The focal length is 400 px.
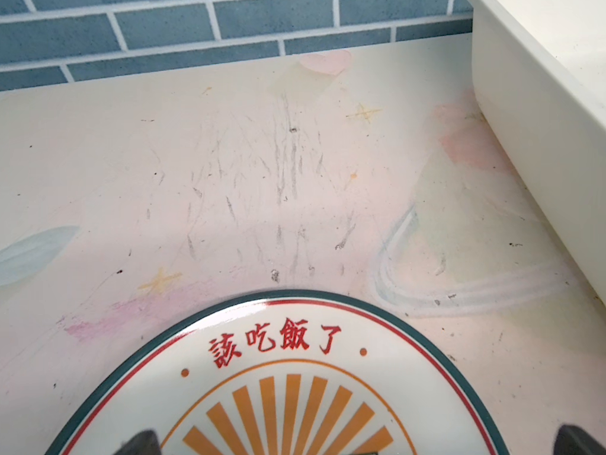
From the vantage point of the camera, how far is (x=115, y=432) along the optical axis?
0.593ft

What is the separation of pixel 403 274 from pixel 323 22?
30.1cm

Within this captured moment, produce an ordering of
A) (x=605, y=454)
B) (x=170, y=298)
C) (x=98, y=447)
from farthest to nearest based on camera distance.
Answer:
1. (x=170, y=298)
2. (x=98, y=447)
3. (x=605, y=454)

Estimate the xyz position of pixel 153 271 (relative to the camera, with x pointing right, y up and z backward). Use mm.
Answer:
(-85, -24, -249)

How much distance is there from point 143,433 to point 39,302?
0.110 m

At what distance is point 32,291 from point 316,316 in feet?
0.552

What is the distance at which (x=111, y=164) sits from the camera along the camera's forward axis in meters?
0.322

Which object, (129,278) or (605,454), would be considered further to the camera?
(129,278)

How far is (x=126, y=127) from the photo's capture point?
0.351m

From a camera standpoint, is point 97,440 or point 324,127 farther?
point 324,127

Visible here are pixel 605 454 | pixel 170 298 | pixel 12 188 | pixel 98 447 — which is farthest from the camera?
pixel 12 188

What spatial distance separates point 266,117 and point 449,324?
0.723ft

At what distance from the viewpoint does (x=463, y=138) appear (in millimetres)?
290

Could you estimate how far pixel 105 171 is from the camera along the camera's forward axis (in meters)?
0.318

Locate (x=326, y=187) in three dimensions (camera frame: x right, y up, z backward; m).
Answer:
(0.018, 0.025, -0.275)

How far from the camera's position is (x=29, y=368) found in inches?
8.65

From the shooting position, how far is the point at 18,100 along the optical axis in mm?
398

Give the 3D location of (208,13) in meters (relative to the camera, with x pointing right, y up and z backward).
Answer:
(-0.090, 0.197, -0.403)

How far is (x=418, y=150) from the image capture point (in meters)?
0.288

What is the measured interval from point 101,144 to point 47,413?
0.201 metres

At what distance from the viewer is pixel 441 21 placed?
42.1 cm

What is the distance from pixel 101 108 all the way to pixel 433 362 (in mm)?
344

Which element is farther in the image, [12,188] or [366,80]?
[366,80]
